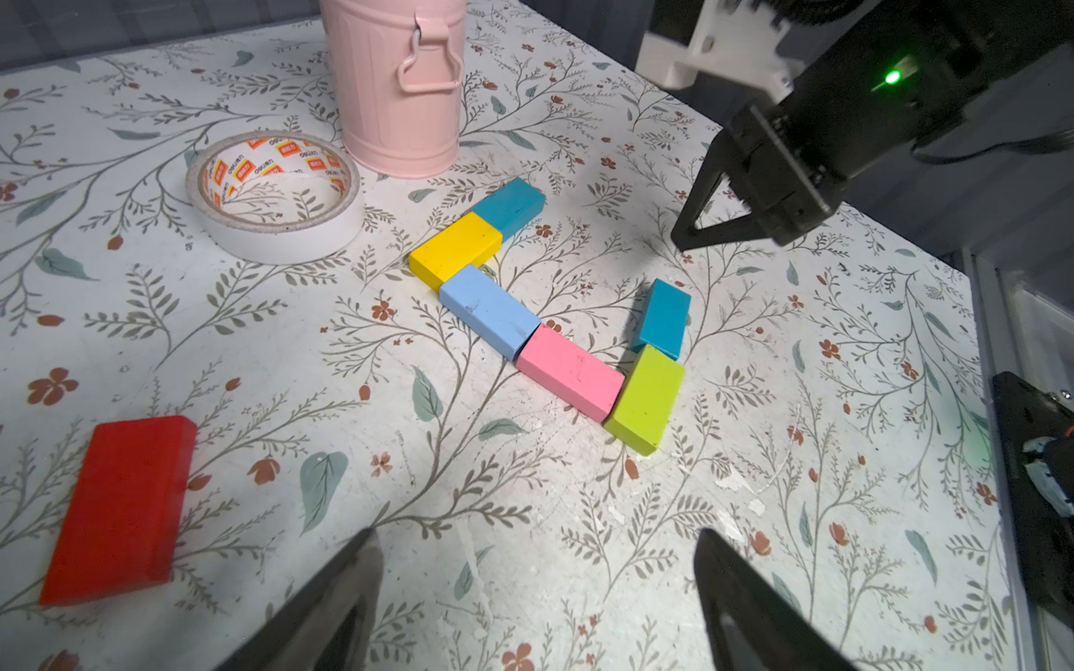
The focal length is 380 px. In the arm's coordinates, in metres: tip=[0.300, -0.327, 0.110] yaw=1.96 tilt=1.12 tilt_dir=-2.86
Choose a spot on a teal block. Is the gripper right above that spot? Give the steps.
Teal block: pixel (512, 206)
Where the gripper would land: (489, 585)
Error right in the picture ≈ -0.002 m
Error up in the picture ≈ 0.229 m
Picture right, in the arm's axes = (cos(yaw), sin(yaw)) = (cos(1.96), sin(1.96)) = (-0.379, 0.925)
Picture up, in the arm's axes = (-sin(yaw), cos(yaw)) = (-0.925, -0.379)
Move = error right × picture right + error up × picture up = -0.002 × (-0.379, 0.925) + 0.229 × (-0.925, -0.379) = (-0.211, -0.089) m
Target = tip + move = (0.300, -0.327) + (-0.211, -0.089) = (0.089, -0.416) m
Length of the move = √((-0.211)² + (-0.089)²) = 0.229 m
Lined up (within 0.02 m)? 0.229 ≥ 0.02, so no
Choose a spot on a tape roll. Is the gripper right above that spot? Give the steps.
Tape roll: pixel (273, 189)
Where the gripper would land: (489, 585)
Error right in the picture ≈ -0.166 m
Error up in the picture ≈ 0.213 m
Picture right, in the arm's axes = (cos(yaw), sin(yaw)) = (cos(1.96), sin(1.96)) = (-0.379, 0.925)
Picture up, in the arm's axes = (-sin(yaw), cos(yaw)) = (-0.925, -0.379)
Move = error right × picture right + error up × picture up = -0.166 × (-0.379, 0.925) + 0.213 × (-0.925, -0.379) = (-0.134, -0.234) m
Target = tip + move = (0.300, -0.327) + (-0.134, -0.234) = (0.166, -0.561) m
Length of the move = √((-0.134)² + (-0.234)²) = 0.270 m
Lined up (within 0.02 m)? 0.270 ≥ 0.02, so no
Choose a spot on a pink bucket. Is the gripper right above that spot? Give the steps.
Pink bucket: pixel (397, 43)
Where the gripper would land: (489, 585)
Error right in the picture ≈ -0.085 m
Error up in the picture ≈ 0.248 m
Picture right, in the arm's axes = (cos(yaw), sin(yaw)) = (cos(1.96), sin(1.96)) = (-0.379, 0.925)
Picture up, in the arm's axes = (-sin(yaw), cos(yaw)) = (-0.925, -0.379)
Move = error right × picture right + error up × picture up = -0.085 × (-0.379, 0.925) + 0.248 × (-0.925, -0.379) = (-0.197, -0.173) m
Target = tip + move = (0.300, -0.327) + (-0.197, -0.173) = (0.103, -0.500) m
Length of the move = √((-0.197)² + (-0.173)²) = 0.262 m
Lined up (within 0.02 m)? 0.262 ≥ 0.02, so no
